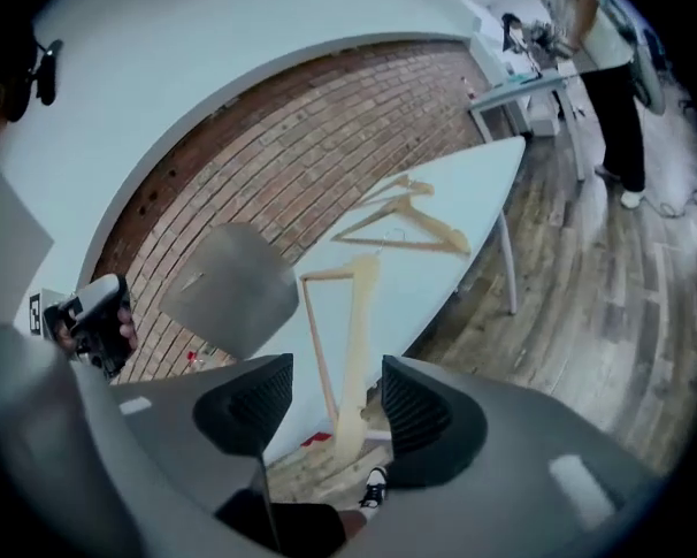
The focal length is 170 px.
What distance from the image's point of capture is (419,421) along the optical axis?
6.2cm

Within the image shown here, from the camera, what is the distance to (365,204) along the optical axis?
2.009 feet

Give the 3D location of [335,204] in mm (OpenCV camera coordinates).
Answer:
(-55, -319, 701)

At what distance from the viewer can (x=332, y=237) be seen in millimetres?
584

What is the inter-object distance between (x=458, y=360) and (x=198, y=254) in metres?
0.81

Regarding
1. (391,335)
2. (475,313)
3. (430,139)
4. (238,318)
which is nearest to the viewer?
(391,335)

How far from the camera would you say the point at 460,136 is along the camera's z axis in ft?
2.97

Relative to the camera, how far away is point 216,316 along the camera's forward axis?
0.30 m

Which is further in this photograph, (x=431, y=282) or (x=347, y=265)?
(x=347, y=265)

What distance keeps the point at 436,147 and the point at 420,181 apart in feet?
2.53

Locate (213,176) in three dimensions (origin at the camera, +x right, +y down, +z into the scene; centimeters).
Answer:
(-50.4, -38.3, 48.5)

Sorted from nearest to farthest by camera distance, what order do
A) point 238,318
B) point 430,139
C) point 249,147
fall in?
1. point 238,318
2. point 249,147
3. point 430,139

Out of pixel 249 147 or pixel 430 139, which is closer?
pixel 249 147

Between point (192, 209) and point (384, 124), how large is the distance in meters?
0.95

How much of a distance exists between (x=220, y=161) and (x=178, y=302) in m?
0.56

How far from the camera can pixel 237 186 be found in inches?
21.02

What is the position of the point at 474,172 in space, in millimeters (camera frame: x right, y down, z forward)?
(250, -206, 267)

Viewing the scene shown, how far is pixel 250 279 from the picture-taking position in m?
0.31

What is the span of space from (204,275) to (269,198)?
451mm

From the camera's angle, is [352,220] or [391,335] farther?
[352,220]

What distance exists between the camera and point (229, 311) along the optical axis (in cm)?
30.9

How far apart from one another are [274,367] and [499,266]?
952 mm

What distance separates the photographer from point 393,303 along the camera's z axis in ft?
0.69
